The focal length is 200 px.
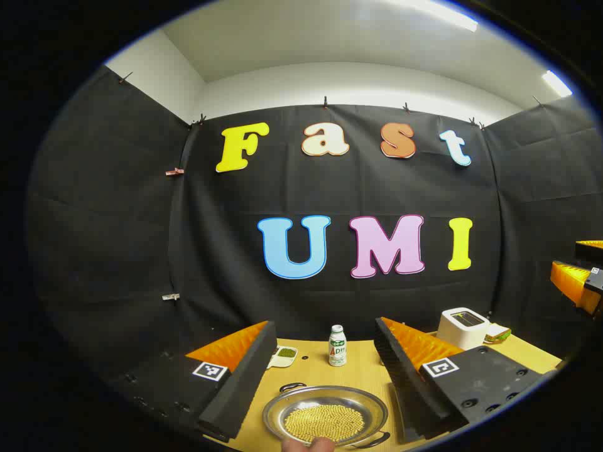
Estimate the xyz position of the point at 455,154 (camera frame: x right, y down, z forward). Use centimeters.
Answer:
(87.2, -48.0, 83.8)

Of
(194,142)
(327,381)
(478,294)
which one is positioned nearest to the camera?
(327,381)

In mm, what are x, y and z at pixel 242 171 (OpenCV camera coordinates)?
(-294, -307, 934)

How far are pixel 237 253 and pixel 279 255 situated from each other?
0.198 metres

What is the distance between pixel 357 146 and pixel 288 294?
0.867 meters

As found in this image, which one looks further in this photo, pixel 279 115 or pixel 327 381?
pixel 279 115

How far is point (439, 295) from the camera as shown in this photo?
76.6cm

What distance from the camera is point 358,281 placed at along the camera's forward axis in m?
0.845

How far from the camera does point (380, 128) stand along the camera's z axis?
896mm

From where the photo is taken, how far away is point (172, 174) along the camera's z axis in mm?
899

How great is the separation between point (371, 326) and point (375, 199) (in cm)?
69.1

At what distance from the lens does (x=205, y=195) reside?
932 mm

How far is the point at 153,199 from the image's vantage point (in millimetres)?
787

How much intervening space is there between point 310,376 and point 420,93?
184.1 centimetres

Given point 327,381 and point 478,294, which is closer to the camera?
point 327,381

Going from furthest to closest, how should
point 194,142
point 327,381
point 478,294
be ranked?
point 194,142 > point 478,294 > point 327,381

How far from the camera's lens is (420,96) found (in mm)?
907

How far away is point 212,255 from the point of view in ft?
2.946

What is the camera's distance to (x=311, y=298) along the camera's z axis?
860mm

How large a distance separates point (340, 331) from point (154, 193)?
1.053m

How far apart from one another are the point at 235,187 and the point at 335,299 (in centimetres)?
76.0

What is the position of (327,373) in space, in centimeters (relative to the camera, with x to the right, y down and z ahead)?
(7.4, 56.9, 50.8)
